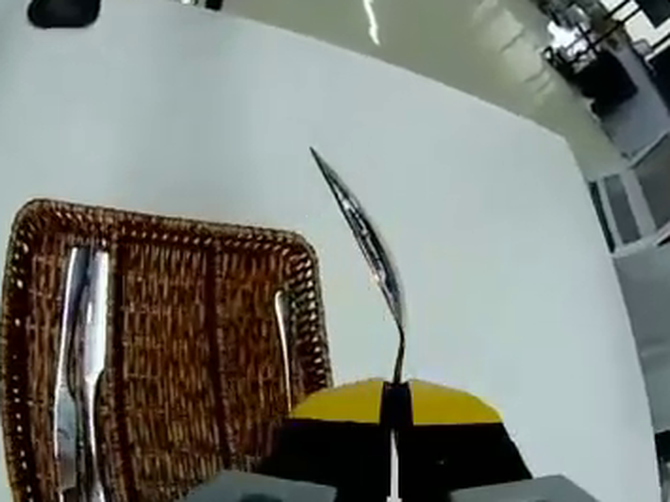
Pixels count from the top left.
Q: What's nearer the camera in this picture, the white counter located at (x=482, y=216) or the point at (x=623, y=329)?
A: The white counter located at (x=482, y=216).
Q: What's the distance to the point at (x=380, y=125) from the camera position? Round it.
A: 52 cm.
Q: Looking at this photo, is the point at (x=619, y=414) or the point at (x=116, y=367) farther from where the picture was taken?
A: The point at (x=619, y=414).
